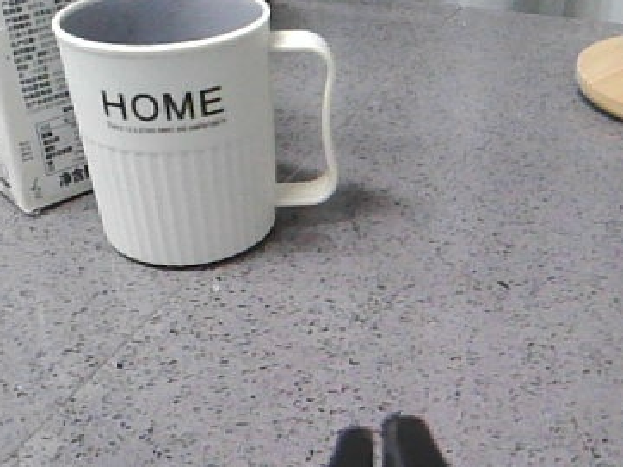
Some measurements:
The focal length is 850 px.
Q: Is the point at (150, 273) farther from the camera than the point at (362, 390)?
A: yep
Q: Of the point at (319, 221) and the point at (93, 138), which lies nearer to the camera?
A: point at (93, 138)
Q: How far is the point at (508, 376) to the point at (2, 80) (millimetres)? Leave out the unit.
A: 234
